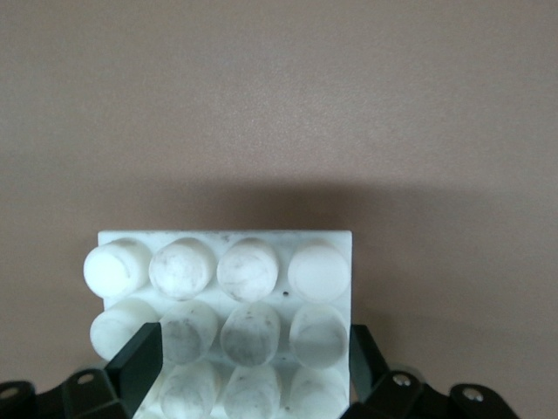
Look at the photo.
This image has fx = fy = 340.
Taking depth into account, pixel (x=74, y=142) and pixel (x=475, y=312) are 21.8 centimeters apart.
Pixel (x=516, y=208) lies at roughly 15.7 centimeters from the camera.
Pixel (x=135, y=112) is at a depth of 16.6 centimeters.
